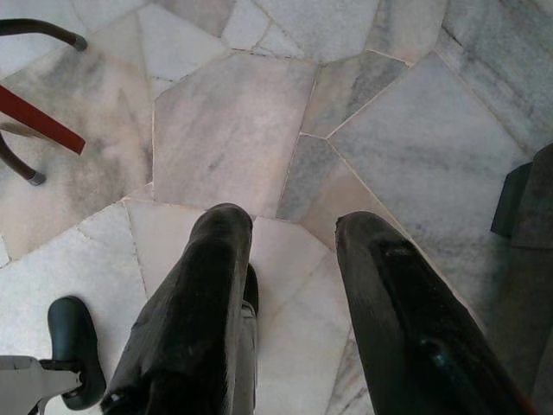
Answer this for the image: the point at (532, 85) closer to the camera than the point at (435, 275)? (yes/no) No.
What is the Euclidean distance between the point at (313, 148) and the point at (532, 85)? 18.2 in.
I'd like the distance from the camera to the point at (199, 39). 26.8 in.
